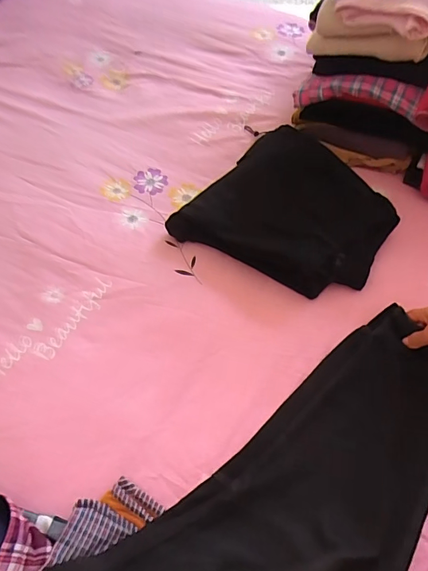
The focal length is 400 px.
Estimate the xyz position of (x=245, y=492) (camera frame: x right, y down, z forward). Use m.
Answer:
(0.043, 0.278, 0.538)

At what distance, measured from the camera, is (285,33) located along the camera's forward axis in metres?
0.98

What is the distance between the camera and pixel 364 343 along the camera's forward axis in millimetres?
626

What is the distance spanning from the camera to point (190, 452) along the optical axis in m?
0.59

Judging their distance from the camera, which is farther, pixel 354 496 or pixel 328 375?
pixel 328 375

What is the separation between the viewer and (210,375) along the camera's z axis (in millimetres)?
641

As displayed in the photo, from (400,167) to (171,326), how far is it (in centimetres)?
55.2

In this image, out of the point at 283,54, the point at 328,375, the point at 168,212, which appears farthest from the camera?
the point at 283,54

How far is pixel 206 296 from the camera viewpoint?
689mm

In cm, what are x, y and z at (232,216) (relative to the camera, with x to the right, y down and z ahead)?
(3.2, -12.0, 69.6)

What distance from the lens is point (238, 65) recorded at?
94.7 centimetres

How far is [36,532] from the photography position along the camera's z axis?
51.8 cm

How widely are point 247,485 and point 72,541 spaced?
234mm

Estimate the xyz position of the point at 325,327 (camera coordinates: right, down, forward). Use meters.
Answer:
(0.182, 0.069, 0.656)

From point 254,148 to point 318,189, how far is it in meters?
0.16

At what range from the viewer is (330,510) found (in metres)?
0.53

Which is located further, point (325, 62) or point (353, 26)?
point (325, 62)

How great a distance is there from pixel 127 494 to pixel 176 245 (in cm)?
41.0

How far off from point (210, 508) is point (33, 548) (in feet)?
0.75

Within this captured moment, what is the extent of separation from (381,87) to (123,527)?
31.59 inches

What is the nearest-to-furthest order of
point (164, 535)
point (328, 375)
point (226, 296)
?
point (164, 535)
point (328, 375)
point (226, 296)

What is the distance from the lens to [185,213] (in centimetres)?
71.1

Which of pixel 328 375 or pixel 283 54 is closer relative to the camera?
pixel 328 375
